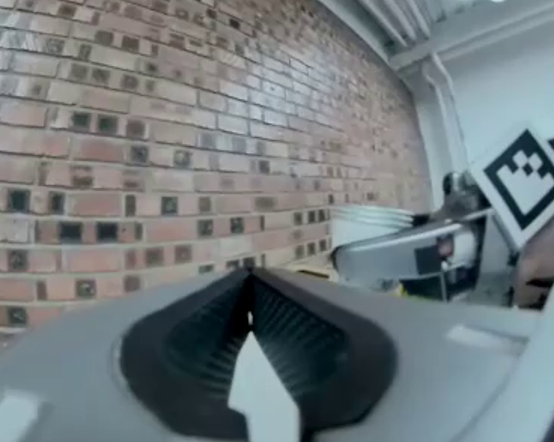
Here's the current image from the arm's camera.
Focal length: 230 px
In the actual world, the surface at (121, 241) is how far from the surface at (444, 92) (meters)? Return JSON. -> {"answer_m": 3.048}
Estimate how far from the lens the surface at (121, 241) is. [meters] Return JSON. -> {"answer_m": 0.416}
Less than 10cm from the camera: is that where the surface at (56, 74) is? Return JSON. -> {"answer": false}
